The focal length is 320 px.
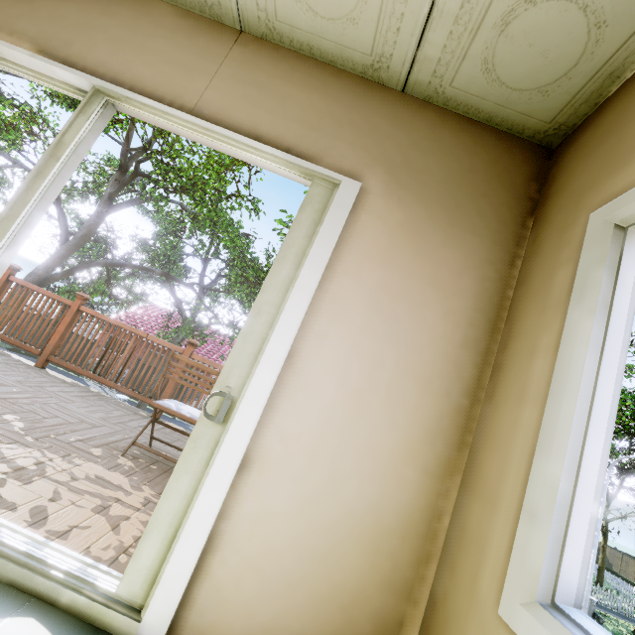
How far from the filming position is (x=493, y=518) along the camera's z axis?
1.10m

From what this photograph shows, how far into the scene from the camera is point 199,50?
1798 mm

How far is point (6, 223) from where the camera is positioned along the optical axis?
1.51 metres

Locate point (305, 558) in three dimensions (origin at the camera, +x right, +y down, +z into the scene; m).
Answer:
(-0.05, 0.96, 1.27)

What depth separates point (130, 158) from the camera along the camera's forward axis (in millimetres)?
12516

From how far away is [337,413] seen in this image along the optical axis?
4.60 ft

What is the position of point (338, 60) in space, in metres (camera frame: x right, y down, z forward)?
(0.12, -1.44, 1.78)

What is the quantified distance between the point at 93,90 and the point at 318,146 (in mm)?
1226

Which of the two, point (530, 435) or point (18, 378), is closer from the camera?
point (530, 435)

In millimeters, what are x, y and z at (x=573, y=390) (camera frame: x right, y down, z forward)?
(795, 226, 984)

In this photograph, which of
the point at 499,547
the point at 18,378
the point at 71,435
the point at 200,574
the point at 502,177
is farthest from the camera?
the point at 18,378

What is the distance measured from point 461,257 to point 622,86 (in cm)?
95

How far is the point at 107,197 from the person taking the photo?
1166cm

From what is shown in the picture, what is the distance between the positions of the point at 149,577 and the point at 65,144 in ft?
6.65

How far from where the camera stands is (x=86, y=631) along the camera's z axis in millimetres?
1131

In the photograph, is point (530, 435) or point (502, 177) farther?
point (502, 177)

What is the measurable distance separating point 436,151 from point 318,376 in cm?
137

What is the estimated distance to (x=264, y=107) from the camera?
1.74 meters

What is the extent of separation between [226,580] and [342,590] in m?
0.46

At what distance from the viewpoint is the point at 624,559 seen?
36.2m

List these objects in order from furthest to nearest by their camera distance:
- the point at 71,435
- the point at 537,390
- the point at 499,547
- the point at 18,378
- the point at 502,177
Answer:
1. the point at 18,378
2. the point at 71,435
3. the point at 502,177
4. the point at 537,390
5. the point at 499,547

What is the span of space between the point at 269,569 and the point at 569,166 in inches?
88.7

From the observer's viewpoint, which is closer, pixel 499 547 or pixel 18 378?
pixel 499 547
